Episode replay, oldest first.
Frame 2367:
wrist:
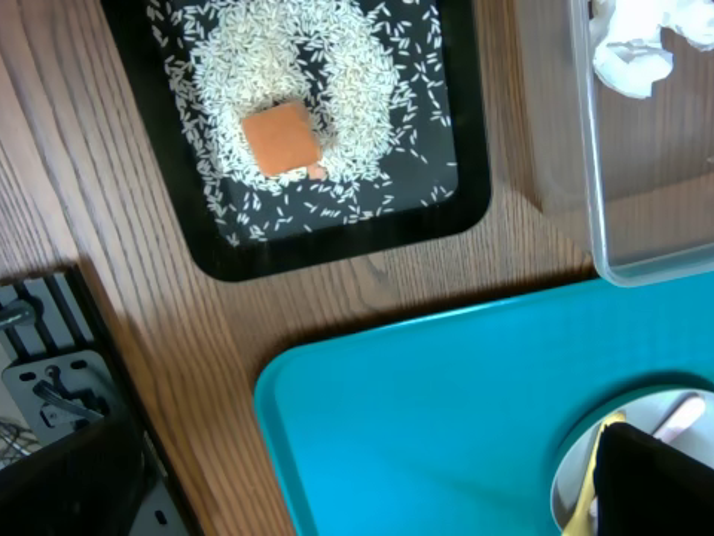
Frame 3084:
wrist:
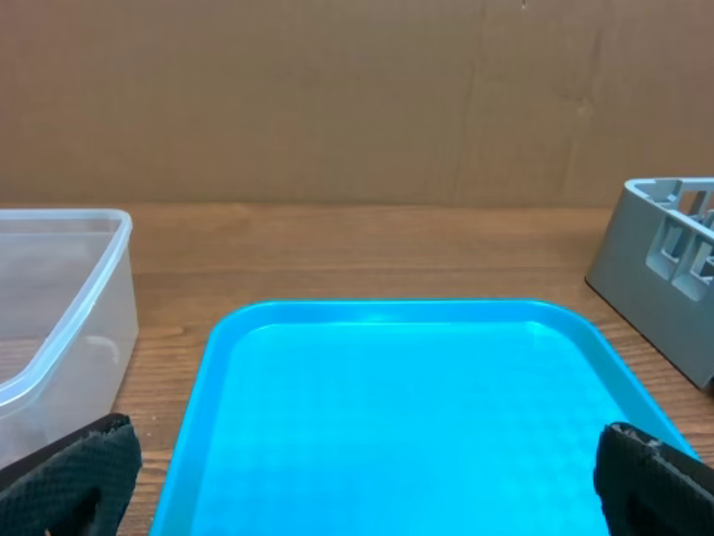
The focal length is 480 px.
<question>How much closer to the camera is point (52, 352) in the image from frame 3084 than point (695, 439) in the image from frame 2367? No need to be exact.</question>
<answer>0.21 meters.</answer>
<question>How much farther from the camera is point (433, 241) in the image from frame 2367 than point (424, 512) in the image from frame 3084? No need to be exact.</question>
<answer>0.09 meters.</answer>
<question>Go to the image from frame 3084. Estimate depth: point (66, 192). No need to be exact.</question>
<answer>0.59 meters.</answer>
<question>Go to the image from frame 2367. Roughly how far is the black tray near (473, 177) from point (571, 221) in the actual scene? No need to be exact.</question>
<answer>0.07 meters.</answer>
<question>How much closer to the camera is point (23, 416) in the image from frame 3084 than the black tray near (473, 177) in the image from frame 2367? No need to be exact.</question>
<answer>0.12 meters.</answer>
